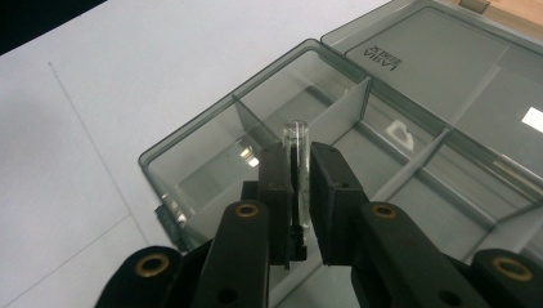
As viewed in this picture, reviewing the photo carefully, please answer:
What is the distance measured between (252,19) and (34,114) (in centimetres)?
20.6

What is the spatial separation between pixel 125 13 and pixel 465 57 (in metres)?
0.317

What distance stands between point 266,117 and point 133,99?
0.115m

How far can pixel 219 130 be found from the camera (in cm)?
17.6

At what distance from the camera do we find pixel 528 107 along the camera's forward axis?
181 mm

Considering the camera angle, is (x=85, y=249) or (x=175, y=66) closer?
(x=85, y=249)

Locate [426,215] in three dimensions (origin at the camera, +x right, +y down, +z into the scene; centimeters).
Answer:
(8.7, 3.4, 15.6)

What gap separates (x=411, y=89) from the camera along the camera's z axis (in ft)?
0.653

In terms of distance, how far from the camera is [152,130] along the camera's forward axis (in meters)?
0.211

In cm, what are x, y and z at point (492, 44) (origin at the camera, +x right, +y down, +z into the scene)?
(16.7, -8.3, 21.0)

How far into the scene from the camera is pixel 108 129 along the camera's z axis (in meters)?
0.217

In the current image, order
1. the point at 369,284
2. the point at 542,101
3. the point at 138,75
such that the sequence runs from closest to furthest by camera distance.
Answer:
the point at 369,284 → the point at 542,101 → the point at 138,75

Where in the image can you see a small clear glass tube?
(295,150)

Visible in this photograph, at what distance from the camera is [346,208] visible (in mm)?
74

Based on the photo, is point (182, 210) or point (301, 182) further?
point (182, 210)

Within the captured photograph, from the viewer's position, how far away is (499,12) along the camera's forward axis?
21.8 cm

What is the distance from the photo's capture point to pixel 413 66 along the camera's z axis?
208mm

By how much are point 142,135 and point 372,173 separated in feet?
0.543
